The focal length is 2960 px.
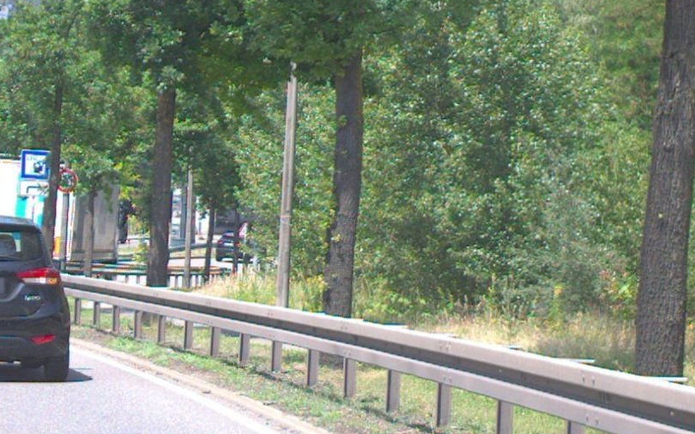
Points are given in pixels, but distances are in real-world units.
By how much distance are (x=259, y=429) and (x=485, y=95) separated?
25045 millimetres

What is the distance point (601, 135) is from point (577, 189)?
24.0 ft

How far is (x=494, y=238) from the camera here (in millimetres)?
46189

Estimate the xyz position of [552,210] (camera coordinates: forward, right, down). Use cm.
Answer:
(4546, 312, -10)

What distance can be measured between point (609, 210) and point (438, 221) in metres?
5.28

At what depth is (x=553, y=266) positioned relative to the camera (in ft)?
143

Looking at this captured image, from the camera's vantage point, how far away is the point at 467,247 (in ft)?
157

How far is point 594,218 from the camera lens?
1709 inches

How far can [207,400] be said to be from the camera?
2501cm

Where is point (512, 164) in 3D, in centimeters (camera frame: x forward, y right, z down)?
(4703, 260, -83)

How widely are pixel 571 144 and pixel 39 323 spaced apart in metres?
20.0

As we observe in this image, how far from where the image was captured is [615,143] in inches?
1815

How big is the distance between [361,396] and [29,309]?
155 inches

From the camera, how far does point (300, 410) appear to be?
2318cm

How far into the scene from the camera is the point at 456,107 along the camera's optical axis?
4789 cm

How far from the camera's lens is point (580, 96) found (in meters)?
46.3

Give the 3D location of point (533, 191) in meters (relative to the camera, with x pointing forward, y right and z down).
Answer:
(46.06, 2.89, -0.39)
